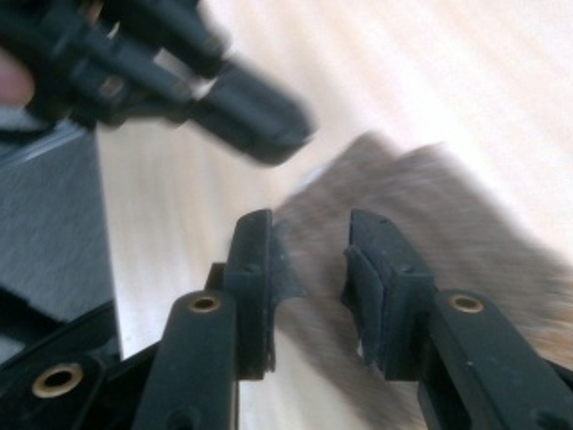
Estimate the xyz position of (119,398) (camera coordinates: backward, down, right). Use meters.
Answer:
(-0.060, 0.029, -0.026)

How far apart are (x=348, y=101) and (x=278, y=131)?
10.8cm

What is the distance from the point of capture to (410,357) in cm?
7.8

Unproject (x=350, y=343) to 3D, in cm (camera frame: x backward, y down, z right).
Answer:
(-17.2, 5.7, 2.8)

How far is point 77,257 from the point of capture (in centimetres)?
79.0

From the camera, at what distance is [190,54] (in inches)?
5.37

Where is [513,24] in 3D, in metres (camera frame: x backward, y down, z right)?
(-0.231, -0.112, 0.133)

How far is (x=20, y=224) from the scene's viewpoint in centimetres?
84.0

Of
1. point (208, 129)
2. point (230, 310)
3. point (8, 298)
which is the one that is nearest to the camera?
point (230, 310)

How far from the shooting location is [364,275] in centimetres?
9.0

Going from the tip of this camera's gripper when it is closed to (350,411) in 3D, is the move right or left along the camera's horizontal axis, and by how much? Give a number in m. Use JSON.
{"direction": "right", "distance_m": 0.022}

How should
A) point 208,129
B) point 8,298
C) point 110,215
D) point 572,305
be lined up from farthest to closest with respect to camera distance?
point 8,298
point 110,215
point 572,305
point 208,129

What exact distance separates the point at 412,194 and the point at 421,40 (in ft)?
0.354

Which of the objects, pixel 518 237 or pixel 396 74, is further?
pixel 396 74

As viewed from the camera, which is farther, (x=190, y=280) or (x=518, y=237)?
(x=190, y=280)

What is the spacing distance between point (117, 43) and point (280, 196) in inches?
4.59

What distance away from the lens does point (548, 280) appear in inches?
6.76

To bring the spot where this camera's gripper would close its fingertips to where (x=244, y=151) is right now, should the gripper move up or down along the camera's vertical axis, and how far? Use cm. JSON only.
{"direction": "up", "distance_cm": 3.3}

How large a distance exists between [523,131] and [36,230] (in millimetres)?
920

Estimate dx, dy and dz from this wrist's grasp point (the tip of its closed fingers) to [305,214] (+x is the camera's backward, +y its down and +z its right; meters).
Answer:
(-0.088, -0.009, 0.004)

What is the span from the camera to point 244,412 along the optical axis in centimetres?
17.6

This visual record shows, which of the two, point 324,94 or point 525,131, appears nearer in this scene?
point 525,131

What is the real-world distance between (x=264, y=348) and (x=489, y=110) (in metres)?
0.196

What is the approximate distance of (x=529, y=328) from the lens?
16.5 cm

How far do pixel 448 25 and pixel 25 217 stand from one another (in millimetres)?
919

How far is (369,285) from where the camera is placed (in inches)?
3.40

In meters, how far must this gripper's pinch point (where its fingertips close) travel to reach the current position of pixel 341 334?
0.079
